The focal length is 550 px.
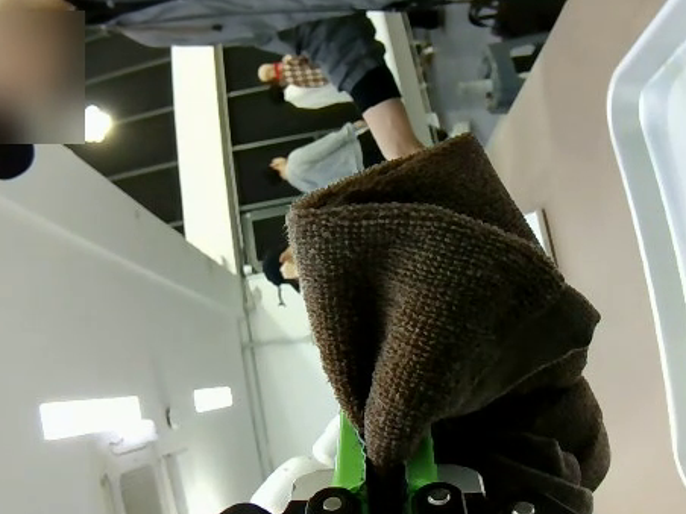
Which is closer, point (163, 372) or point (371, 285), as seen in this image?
point (371, 285)

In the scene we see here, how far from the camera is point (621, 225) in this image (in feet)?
1.621

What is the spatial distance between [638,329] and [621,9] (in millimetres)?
304

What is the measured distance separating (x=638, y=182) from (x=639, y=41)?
121 mm

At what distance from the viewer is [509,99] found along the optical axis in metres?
2.175

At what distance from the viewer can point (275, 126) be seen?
20.328 feet

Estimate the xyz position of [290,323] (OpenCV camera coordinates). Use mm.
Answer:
(-569, 720, 5948)

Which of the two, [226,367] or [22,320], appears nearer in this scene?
[22,320]

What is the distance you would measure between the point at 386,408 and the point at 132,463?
10.540 ft

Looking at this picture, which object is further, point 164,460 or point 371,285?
point 164,460

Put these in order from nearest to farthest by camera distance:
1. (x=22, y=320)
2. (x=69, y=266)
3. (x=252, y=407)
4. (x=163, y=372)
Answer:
(x=22, y=320) < (x=69, y=266) < (x=163, y=372) < (x=252, y=407)

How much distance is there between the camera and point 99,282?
9.730 feet

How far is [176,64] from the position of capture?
6.026 m

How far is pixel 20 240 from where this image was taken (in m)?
2.248

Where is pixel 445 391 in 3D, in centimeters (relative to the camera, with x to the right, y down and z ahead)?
(2.1, 2.8, 11.0)

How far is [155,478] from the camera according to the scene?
10.055 feet

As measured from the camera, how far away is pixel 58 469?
2.155 meters

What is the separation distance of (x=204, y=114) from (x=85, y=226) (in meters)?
3.351

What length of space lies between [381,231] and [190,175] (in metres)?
6.016

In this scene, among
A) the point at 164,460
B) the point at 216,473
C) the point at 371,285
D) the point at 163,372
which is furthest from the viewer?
the point at 216,473

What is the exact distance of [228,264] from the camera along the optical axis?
223.76 inches

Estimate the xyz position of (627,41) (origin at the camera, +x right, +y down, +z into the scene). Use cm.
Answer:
(24.3, -18.8, 40.9)

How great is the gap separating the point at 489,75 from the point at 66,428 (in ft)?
8.212
